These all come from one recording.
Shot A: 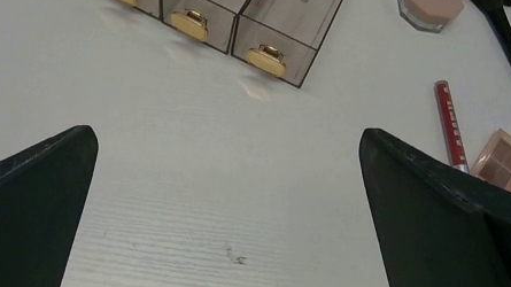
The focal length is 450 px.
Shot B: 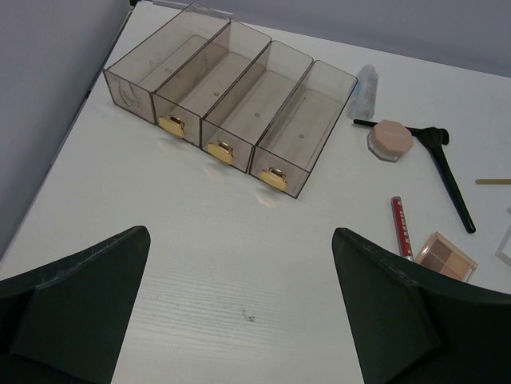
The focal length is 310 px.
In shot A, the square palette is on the right.
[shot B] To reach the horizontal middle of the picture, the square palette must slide left.
